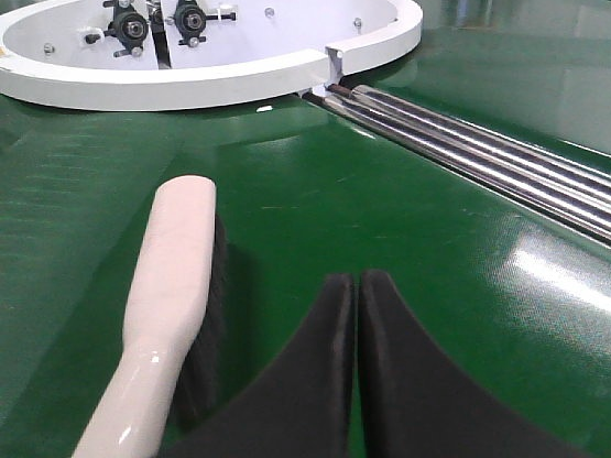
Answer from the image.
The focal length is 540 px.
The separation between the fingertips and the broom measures 6.8 inches.
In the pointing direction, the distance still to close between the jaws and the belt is 8.7 inches.
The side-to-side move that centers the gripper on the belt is 3.0 inches right.
